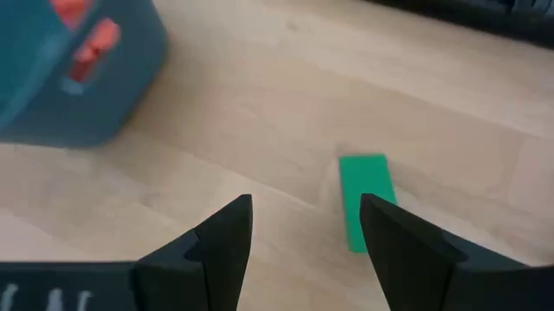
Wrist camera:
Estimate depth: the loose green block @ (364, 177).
It's 17 centimetres away.

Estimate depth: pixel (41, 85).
It's 13 centimetres away.

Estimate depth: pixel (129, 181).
It's 20 centimetres away.

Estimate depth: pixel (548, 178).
It's 17 centimetres away.

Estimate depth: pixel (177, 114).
It's 21 centimetres away.

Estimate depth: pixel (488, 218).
It's 16 centimetres away.

